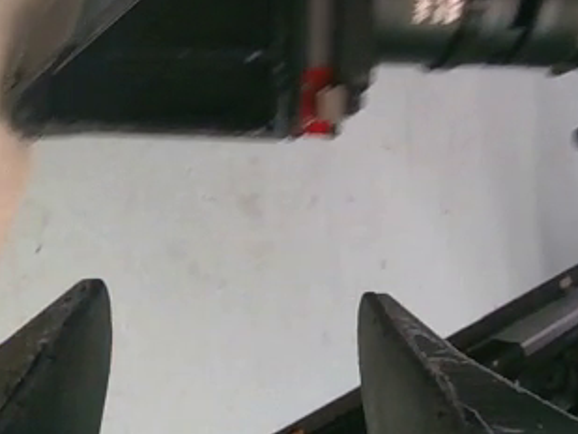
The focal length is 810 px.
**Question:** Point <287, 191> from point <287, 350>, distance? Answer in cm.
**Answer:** 7.2 cm

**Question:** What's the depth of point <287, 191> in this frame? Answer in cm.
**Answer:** 35.7 cm

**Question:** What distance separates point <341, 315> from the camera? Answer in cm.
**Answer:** 39.1 cm

